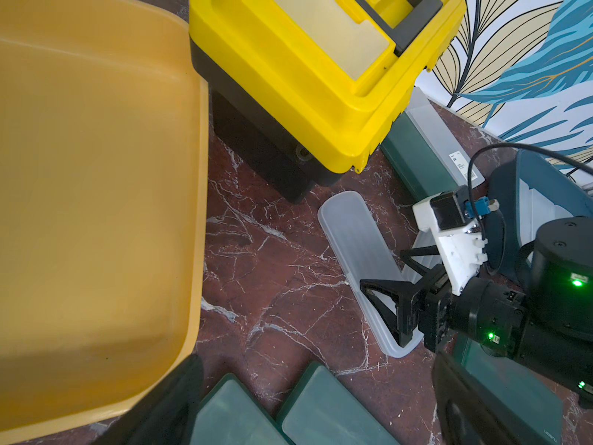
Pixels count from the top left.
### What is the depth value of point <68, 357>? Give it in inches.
9.2 in

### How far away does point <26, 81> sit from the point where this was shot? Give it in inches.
11.2 in

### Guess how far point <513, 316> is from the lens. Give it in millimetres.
201 mm

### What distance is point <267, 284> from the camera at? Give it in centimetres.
30.3 cm

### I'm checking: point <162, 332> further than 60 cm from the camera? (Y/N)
N

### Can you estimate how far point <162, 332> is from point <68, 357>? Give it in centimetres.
7.1 cm

